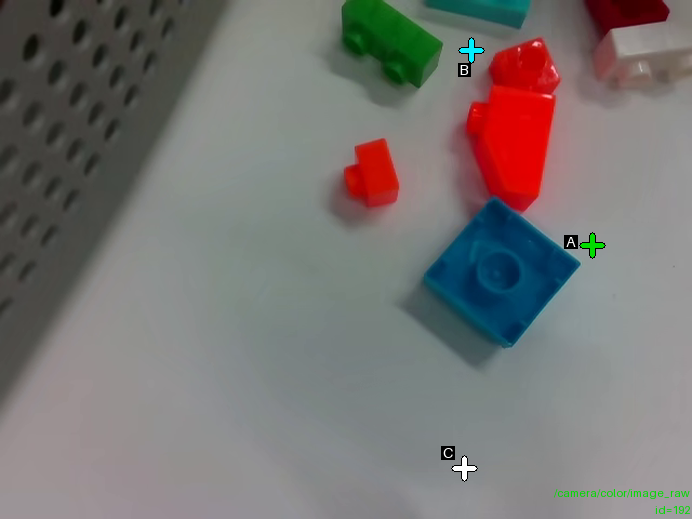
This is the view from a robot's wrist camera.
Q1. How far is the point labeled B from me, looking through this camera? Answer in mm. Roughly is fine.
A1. About 213 millimeters.

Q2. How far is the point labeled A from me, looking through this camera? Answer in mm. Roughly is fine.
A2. About 200 millimeters.

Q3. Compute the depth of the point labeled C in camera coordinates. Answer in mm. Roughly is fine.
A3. About 189 millimeters.

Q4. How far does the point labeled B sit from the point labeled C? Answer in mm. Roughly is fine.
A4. Straight line: 130 millimeters.

